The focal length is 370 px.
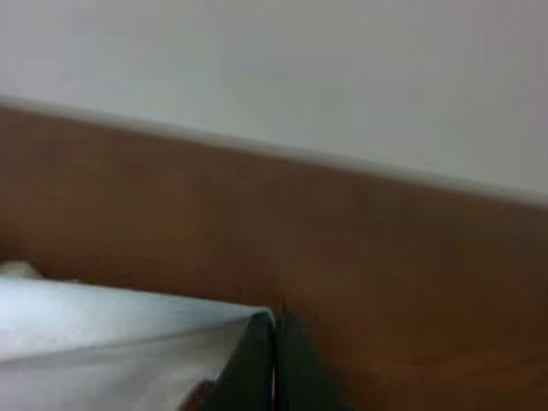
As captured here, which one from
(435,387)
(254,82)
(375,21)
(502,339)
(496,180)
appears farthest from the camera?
(496,180)

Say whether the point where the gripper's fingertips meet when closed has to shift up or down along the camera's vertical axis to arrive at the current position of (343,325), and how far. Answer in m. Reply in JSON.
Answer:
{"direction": "down", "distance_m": 0.092}

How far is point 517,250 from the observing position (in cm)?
53.2

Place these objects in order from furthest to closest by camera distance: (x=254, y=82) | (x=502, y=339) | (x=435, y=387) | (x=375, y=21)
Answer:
(x=254, y=82)
(x=375, y=21)
(x=502, y=339)
(x=435, y=387)

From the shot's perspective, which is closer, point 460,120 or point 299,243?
point 299,243

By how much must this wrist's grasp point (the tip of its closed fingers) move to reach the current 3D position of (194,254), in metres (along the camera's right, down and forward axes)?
(-0.090, 0.021, 0.327)

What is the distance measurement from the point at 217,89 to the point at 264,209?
0.637 ft

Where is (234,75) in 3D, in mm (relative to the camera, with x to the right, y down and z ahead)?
(-56, -185, 527)

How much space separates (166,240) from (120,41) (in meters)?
0.287

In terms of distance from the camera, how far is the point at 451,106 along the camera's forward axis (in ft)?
1.773

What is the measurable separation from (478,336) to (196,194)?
0.377m

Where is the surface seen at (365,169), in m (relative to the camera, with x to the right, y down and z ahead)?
(0.151, -0.059, 0.608)

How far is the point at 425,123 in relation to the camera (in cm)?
56.1

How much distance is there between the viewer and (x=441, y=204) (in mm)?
578

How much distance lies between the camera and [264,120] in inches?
22.51

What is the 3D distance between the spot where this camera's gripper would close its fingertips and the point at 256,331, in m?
0.018

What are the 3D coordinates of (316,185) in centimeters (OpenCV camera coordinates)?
(6.4, -3.0, 55.3)

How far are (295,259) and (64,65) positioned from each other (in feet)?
1.409

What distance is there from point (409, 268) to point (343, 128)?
0.773 feet

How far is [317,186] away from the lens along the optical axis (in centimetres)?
55.2

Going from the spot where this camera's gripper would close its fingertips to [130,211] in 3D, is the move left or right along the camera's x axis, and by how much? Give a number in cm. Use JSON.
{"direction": "left", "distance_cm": 17.3}

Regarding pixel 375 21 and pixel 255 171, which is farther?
pixel 255 171

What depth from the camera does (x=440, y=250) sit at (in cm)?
50.1

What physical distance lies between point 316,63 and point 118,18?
27.0 cm

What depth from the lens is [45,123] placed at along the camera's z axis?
53.9 centimetres

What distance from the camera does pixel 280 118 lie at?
567 millimetres

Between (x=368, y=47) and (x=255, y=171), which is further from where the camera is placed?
(x=255, y=171)
